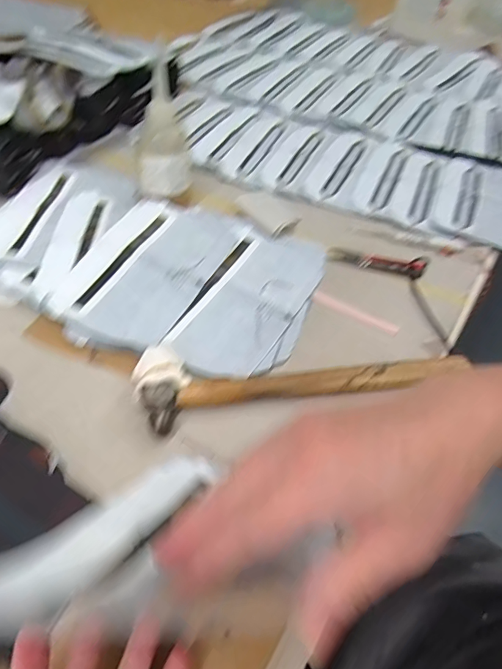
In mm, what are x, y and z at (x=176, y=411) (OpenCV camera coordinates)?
(-61, 63, 383)

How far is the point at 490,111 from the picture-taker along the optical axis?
759 mm

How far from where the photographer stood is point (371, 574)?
190 mm

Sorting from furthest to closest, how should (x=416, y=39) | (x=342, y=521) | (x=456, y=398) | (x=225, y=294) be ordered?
(x=416, y=39), (x=225, y=294), (x=456, y=398), (x=342, y=521)

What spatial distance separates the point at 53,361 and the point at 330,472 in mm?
307

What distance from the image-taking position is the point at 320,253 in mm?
528

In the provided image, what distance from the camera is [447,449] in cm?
19.9

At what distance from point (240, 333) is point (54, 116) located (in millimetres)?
364

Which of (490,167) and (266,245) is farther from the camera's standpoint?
(490,167)

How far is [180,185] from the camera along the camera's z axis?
21.36 inches

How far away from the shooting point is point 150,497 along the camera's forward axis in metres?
0.29

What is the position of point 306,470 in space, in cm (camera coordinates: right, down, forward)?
(2.4, 5.8, 19.9)

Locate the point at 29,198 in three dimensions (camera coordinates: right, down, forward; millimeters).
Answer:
(-263, -162, 555)

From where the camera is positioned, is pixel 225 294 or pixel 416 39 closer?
pixel 225 294

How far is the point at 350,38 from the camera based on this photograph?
39.81 inches

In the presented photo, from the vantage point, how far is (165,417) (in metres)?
0.37

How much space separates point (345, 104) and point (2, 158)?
51.7 cm

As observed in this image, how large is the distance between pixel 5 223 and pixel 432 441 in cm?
50.6

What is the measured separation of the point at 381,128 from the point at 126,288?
501 mm

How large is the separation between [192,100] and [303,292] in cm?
47.5

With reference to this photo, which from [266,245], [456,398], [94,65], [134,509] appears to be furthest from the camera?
[94,65]

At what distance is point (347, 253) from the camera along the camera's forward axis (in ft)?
1.75

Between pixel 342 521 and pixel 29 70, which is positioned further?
pixel 29 70
